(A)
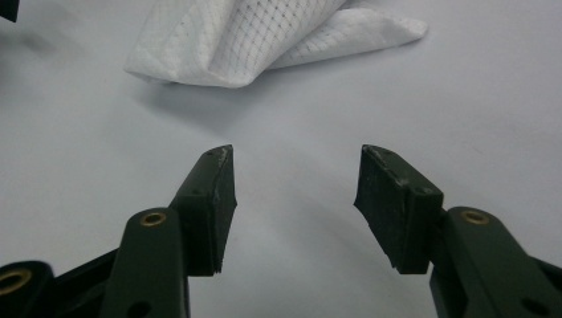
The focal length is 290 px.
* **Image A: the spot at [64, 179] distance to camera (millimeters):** 180
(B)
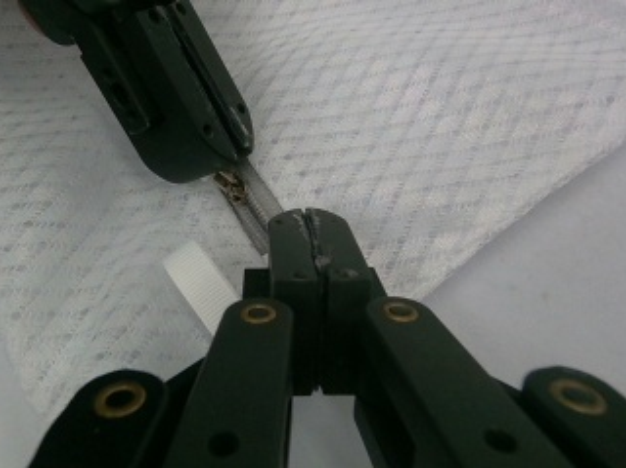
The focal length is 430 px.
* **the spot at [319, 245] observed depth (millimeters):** 83
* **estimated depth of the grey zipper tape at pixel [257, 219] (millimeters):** 117
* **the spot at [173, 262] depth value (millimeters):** 92
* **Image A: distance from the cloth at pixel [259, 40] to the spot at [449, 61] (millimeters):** 120
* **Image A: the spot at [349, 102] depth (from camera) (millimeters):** 176
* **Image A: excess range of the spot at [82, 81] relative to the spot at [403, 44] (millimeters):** 31
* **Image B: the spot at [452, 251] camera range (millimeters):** 111
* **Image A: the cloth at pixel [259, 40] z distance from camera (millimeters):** 165
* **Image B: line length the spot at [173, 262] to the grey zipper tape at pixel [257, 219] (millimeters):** 31
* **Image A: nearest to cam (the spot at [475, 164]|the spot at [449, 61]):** spot at [475, 164]
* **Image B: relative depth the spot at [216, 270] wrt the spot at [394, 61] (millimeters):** -47
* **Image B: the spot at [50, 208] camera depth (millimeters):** 115
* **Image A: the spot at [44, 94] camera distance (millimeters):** 224
